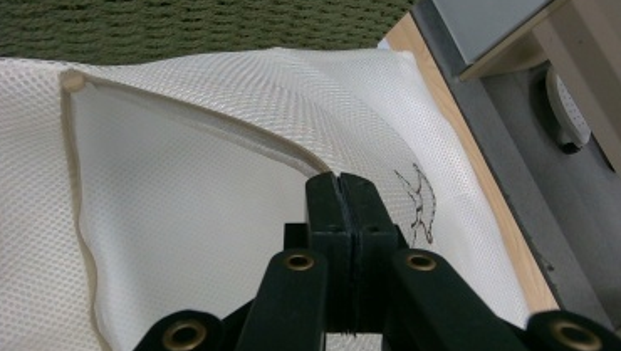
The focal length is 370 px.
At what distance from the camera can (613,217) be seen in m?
1.61

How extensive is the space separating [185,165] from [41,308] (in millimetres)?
135

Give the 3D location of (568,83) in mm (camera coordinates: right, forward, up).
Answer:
(866, 1234, 311)

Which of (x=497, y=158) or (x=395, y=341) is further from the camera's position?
(x=497, y=158)

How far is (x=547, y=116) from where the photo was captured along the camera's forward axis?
168.0 centimetres

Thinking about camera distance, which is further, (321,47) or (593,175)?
(593,175)

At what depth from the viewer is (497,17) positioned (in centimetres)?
131.1

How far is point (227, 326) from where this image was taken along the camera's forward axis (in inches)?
2.39

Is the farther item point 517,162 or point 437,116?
point 517,162

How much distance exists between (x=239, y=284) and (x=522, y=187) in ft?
4.79

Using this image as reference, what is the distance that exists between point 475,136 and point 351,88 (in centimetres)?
119.4

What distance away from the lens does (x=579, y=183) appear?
5.245 ft

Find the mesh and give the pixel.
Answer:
(202, 212)

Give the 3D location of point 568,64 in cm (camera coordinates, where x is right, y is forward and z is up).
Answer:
(85.5, 121.9, 36.8)

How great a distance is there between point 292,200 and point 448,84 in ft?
4.41

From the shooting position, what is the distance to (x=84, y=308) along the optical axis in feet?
0.77

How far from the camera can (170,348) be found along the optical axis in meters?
0.05

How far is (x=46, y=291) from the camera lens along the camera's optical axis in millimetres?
228
